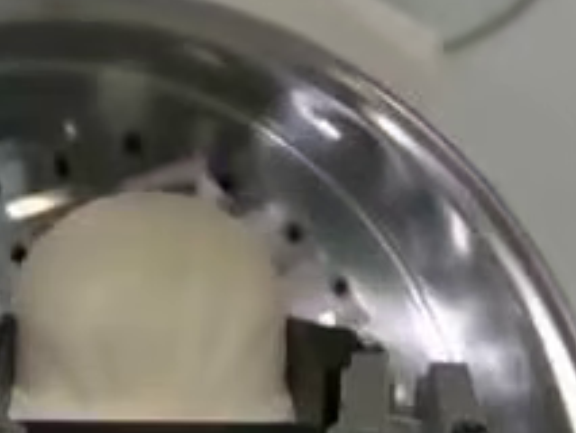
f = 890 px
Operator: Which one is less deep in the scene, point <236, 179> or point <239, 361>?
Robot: point <239, 361>
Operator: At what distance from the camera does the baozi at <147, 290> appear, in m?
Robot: approximately 0.223 m
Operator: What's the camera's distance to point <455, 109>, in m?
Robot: approximately 0.503 m
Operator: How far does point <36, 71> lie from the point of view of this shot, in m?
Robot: approximately 0.278 m
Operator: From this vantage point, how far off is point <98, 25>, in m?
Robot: approximately 0.261 m
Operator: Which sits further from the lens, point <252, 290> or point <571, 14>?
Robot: point <571, 14>
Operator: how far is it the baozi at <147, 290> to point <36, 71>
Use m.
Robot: approximately 0.097 m
